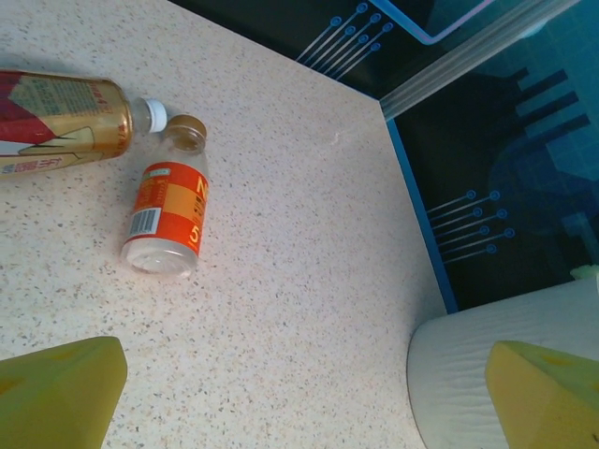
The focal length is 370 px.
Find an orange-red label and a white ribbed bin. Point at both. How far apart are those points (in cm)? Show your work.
Orange-red label: at (169, 210), depth ≈ 28.4 cm
White ribbed bin: at (558, 317), depth ≈ 40.2 cm
Gap in the image plane ≈ 40.7 cm
Depth gap = 40.2 - 28.4 = 11.8 cm
Distance = √(gap in the image plane² + depth gap²) = √(40.7² + 11.8²) = 42.4 cm
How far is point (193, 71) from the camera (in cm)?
43.8
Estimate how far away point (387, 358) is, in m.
0.498
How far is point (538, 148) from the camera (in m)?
0.626
